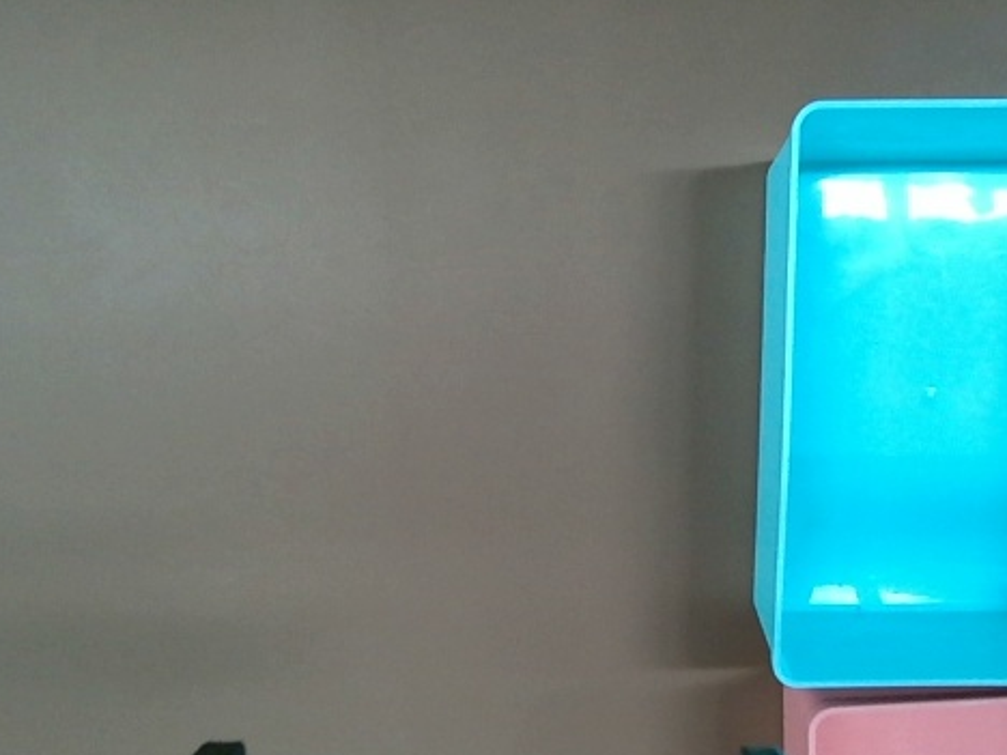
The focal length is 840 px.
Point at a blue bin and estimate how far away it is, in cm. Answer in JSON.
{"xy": [997, 336], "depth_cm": 54.0}
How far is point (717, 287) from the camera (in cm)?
53.1
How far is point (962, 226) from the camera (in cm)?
52.9
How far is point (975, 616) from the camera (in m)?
0.565
